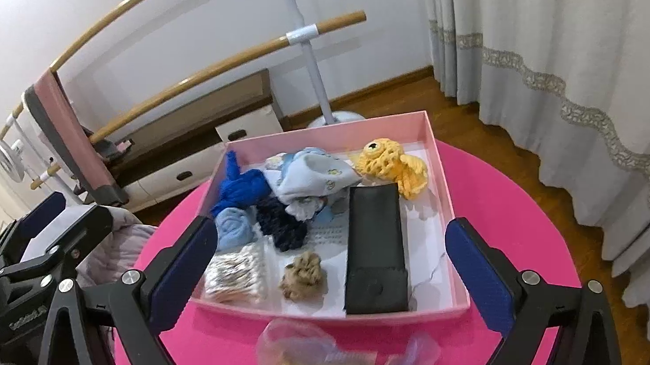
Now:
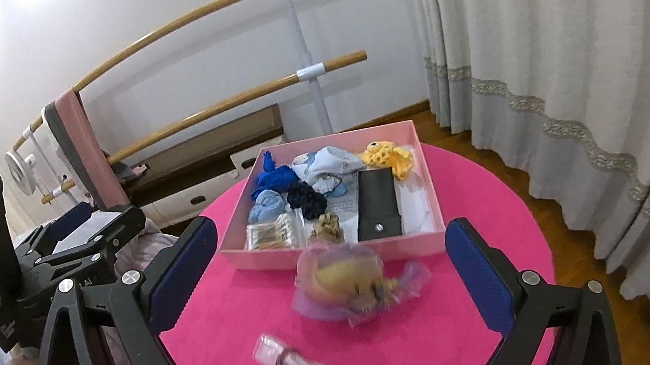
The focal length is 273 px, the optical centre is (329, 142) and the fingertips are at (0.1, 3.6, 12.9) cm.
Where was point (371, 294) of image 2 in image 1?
out of view
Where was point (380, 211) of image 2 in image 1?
[378, 257]
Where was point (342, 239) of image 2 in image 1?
[325, 289]
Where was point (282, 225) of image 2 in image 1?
[246, 263]
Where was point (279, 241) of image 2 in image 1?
[241, 286]
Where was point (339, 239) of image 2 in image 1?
[320, 290]
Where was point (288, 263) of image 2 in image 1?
[255, 318]
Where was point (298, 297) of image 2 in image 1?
out of view
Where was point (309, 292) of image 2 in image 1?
out of view
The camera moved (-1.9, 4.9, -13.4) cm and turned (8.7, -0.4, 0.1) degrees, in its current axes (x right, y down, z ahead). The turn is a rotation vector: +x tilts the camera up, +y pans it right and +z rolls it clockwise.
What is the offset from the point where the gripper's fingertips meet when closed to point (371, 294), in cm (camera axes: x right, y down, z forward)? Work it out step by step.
Same point in image 1: out of view, so can't triangulate
Depth by eye ≈ 24.5 cm
Right of the camera ≈ 4.3 cm
Down from the camera ≈ 15.5 cm
Offset = (right, down, depth) − fingertips = (4.3, 15.5, 24.5) − (0.1, 3.6, 12.9) = (4.2, 11.9, 11.6) cm
Between the fingers? no
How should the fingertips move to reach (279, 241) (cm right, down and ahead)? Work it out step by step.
Same point in image 1: (241, 286)
Lens distortion: too large to triangulate
Depth by eye ≈ 34.6 cm
Right of the camera ≈ -6.7 cm
Down from the camera ≈ 13.3 cm
Offset = (right, down, depth) − fingertips = (-6.7, 13.3, 34.6) − (0.1, 3.6, 12.9) = (-6.8, 9.7, 21.7) cm
Between the fingers? no
